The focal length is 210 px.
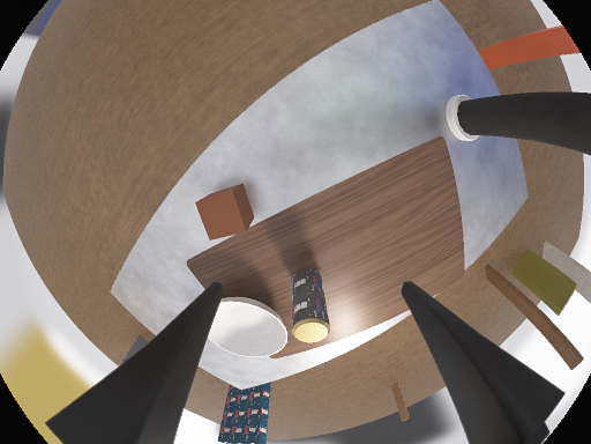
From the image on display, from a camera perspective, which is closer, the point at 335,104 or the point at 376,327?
the point at 335,104

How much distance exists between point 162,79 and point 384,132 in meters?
1.312

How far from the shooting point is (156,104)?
904mm

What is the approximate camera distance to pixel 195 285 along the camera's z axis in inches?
15.39

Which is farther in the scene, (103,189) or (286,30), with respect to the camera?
(103,189)

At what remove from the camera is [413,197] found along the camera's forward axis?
0.325 metres

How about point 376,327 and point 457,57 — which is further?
point 376,327

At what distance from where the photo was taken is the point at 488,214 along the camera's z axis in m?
0.334

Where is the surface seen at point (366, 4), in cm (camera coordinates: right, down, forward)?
(42.6, -130.5, 68.4)

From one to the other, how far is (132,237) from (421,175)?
5.601ft

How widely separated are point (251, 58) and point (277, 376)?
55.11 inches

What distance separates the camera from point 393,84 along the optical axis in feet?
0.854

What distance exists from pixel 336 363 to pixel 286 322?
68.23 inches

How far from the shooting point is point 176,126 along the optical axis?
0.961m

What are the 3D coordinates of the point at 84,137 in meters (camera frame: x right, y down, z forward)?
(-1.674, -0.674, 0.919)

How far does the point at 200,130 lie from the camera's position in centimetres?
97.6

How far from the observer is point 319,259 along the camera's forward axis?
365 millimetres
